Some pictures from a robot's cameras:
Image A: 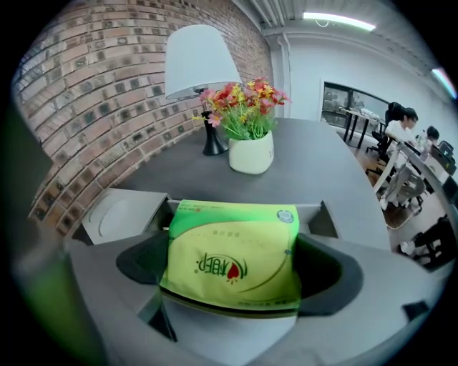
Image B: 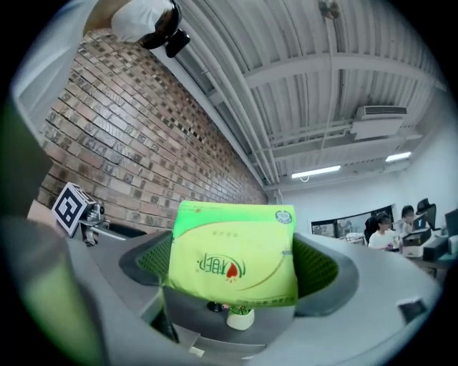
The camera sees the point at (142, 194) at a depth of 49cm.
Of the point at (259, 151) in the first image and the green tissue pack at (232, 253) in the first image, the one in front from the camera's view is the green tissue pack at (232, 253) in the first image.
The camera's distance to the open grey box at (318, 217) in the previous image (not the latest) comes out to 11cm.
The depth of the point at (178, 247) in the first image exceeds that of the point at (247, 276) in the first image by 2cm.
